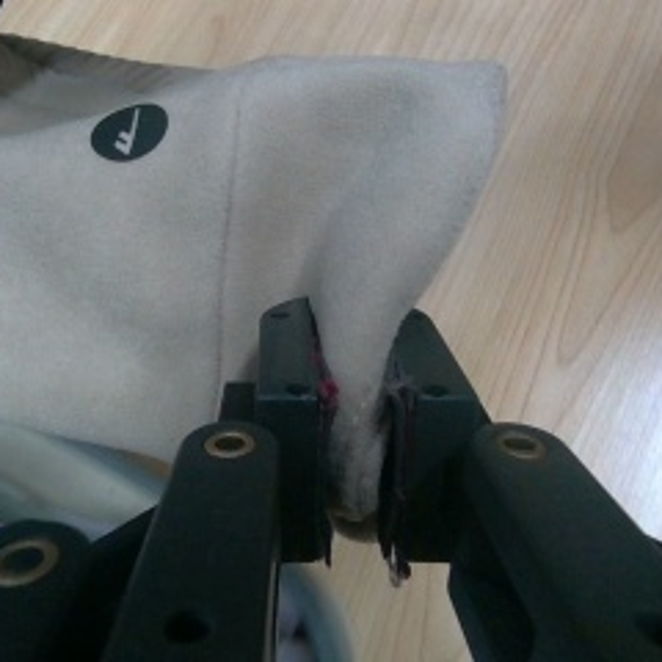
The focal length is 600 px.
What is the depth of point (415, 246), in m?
0.091
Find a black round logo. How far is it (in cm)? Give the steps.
Location: (131, 131)
Edge pixels: (95, 150), (166, 115)
Apparent size = √((166 - 95)² + (150 - 115)²) = 79 px
True size ≈ 1.5 cm
Depth = focal length × true size / apparent size = 600 × 1.5 / 79 = 11.4 cm
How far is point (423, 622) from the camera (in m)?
0.198
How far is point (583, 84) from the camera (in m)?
0.256
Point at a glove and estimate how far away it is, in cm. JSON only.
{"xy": [23, 268], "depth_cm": 11.4}
